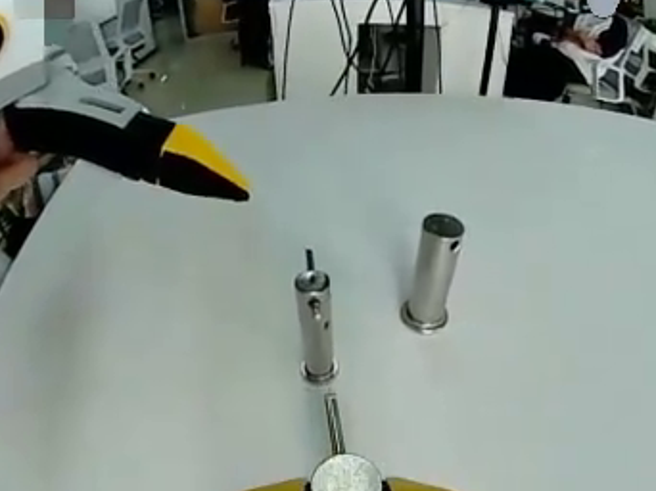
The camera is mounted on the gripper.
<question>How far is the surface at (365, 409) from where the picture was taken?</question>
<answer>7.1 inches</answer>
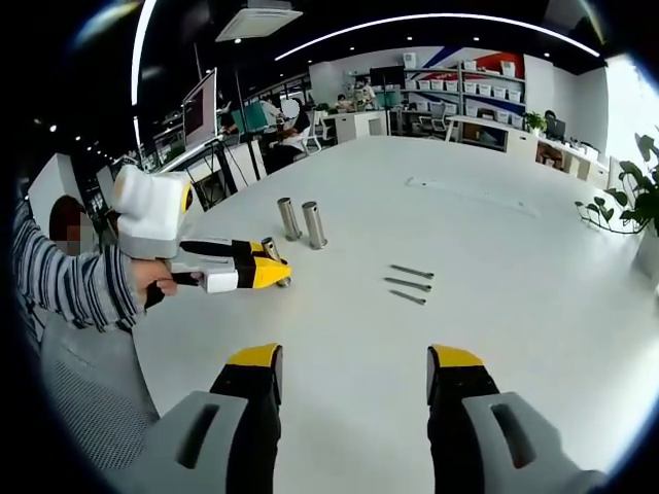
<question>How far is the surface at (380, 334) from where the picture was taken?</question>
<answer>7.4 inches</answer>
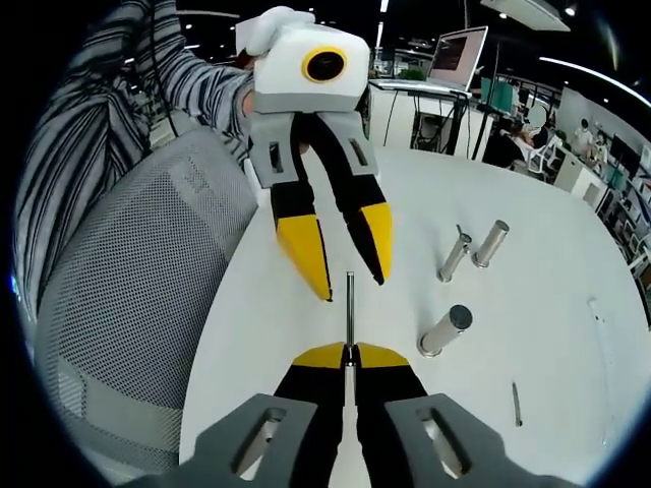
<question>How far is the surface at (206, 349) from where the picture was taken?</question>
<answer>6.6 inches</answer>
